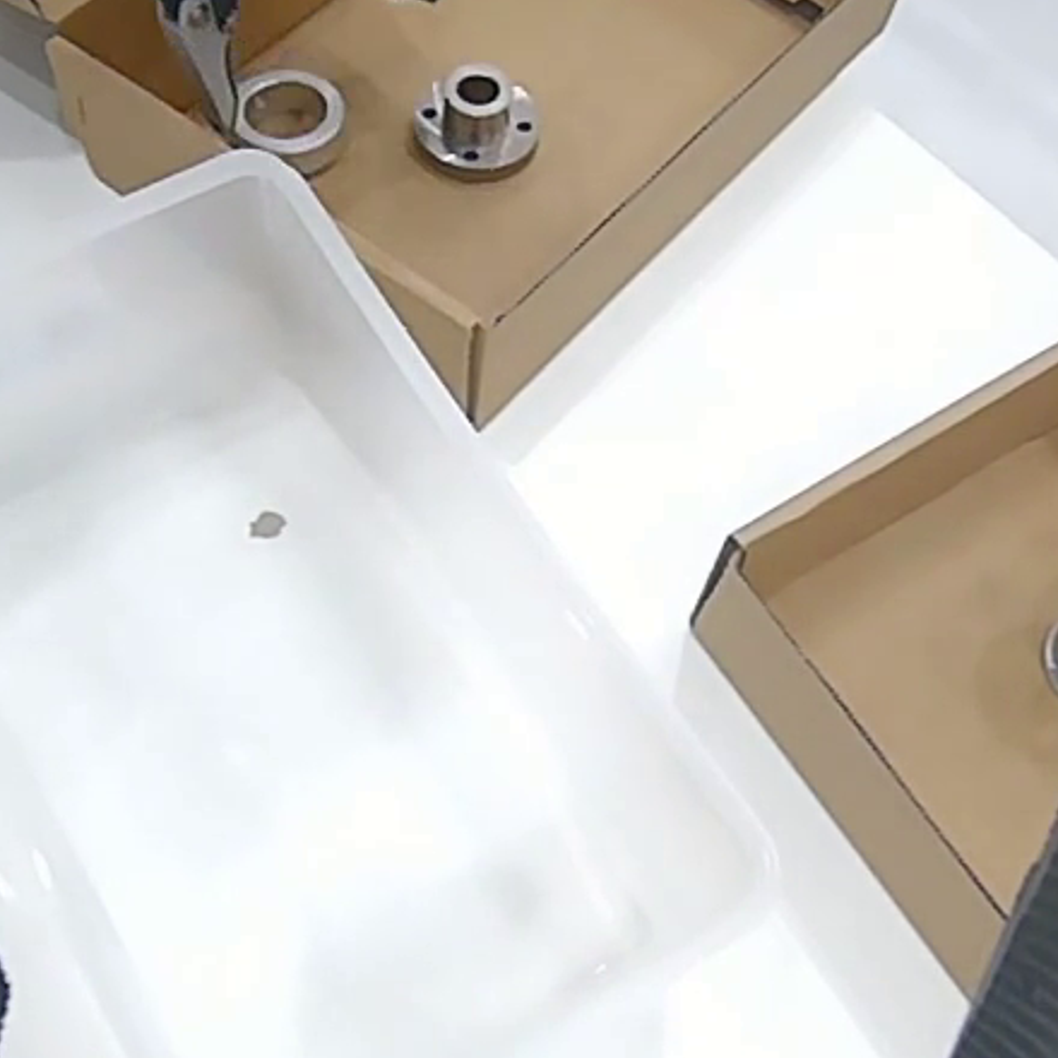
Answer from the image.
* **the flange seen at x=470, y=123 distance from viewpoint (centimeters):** 48.0
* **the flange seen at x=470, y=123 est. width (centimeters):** 4.9
